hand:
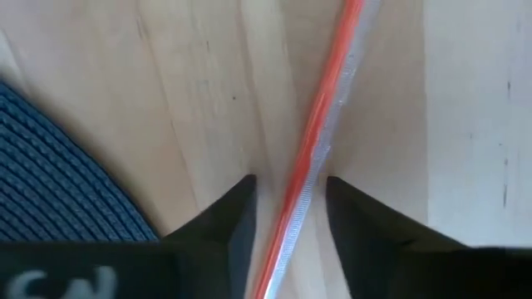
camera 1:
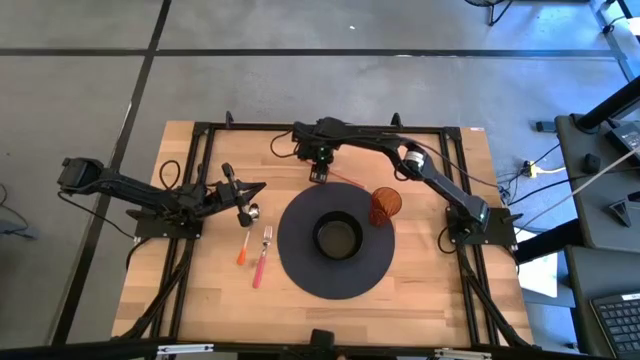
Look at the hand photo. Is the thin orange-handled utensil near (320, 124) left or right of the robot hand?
Confirmed: right.
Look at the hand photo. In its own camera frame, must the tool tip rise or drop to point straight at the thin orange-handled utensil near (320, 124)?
Move up in the image.
